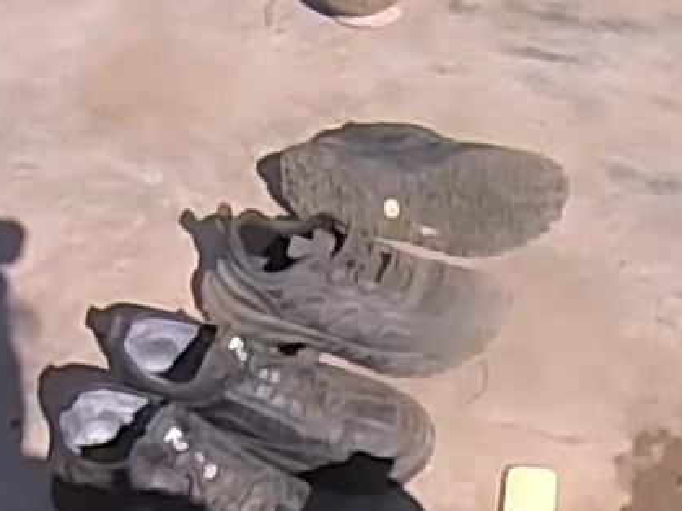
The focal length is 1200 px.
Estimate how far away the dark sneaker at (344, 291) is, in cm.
114.1
